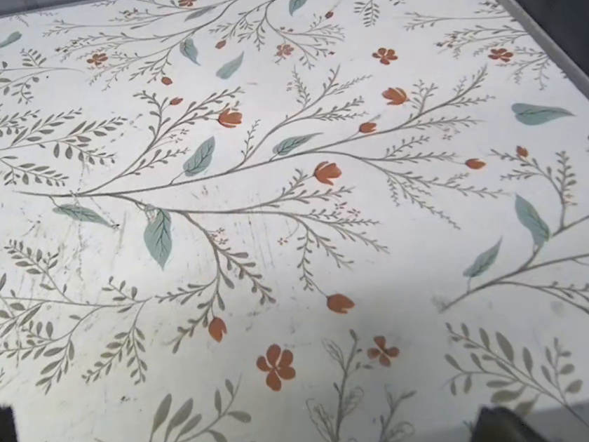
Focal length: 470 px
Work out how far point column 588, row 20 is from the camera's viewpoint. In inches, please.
It's 13.9 inches away.
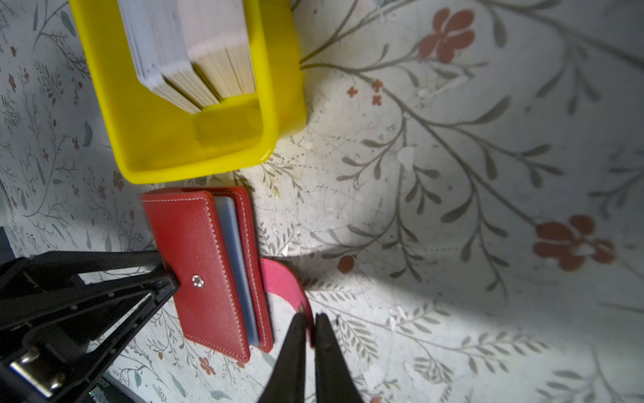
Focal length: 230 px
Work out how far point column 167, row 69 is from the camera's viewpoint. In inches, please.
It's 2.9 inches away.
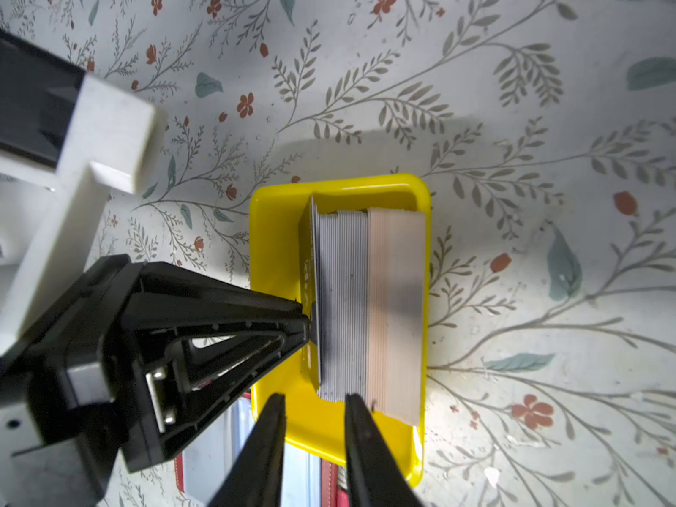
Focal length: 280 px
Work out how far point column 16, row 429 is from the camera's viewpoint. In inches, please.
It's 2.5 inches away.
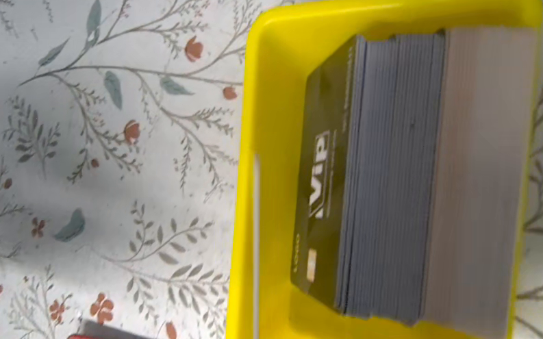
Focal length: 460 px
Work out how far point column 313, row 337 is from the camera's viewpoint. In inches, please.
It's 7.6 inches away.
